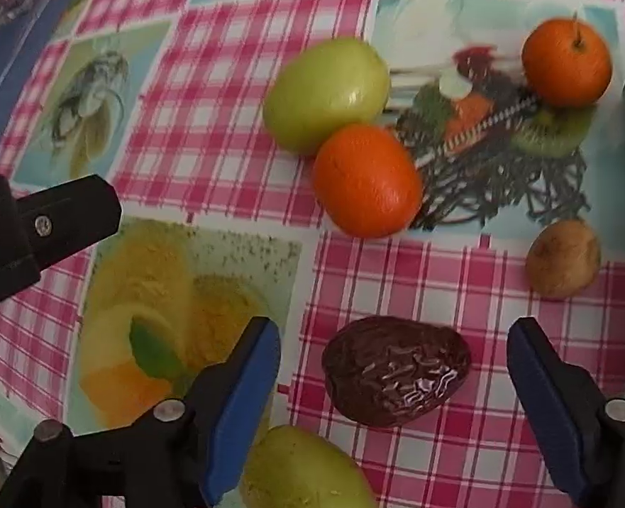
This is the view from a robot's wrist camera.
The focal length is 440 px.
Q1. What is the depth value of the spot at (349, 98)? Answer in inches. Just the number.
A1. 6

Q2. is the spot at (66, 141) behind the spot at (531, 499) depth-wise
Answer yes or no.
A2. yes

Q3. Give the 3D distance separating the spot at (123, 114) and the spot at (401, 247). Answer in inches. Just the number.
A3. 7

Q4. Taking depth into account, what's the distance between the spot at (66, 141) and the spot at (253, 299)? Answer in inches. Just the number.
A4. 7

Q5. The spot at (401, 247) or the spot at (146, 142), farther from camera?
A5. spot at (146, 142)

